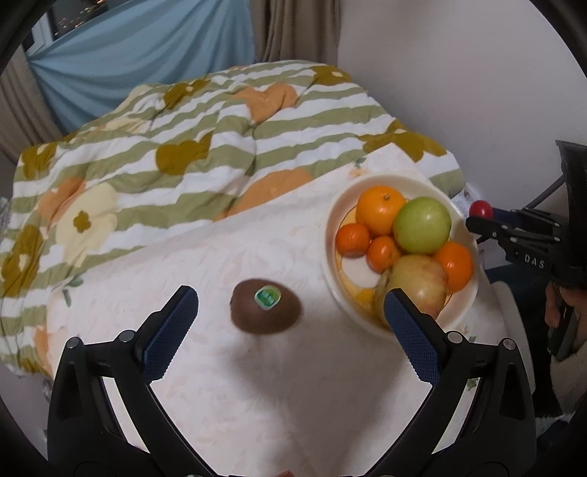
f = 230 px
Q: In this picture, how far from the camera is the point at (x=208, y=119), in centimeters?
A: 64.0 centimeters
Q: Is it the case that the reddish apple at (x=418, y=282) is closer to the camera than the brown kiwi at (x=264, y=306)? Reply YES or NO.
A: YES
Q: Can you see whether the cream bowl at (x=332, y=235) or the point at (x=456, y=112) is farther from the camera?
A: The point at (x=456, y=112)
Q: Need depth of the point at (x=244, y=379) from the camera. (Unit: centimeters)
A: 17.7 centimeters
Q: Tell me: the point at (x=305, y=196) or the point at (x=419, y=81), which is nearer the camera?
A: The point at (x=305, y=196)
